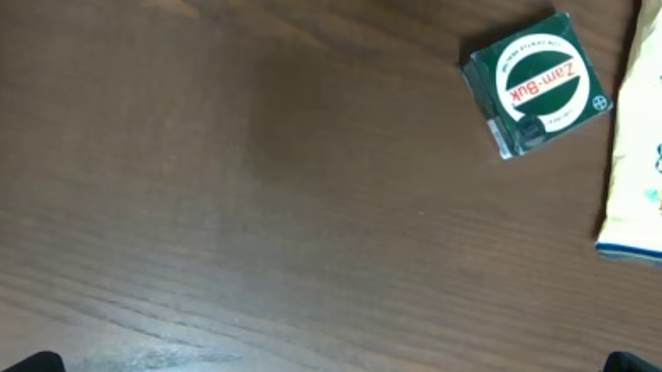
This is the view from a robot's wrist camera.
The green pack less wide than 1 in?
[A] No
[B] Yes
[A] No

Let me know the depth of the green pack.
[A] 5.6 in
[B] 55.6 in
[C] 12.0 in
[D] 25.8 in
[C] 12.0 in

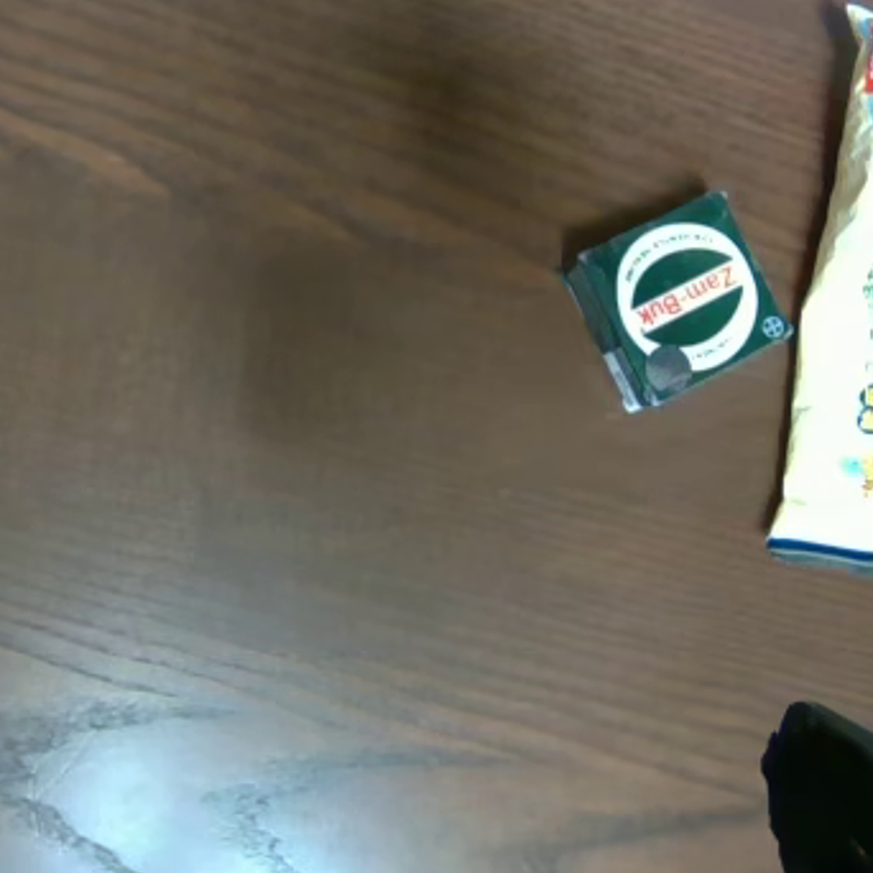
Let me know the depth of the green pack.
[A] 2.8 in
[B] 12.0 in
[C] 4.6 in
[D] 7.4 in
[B] 12.0 in

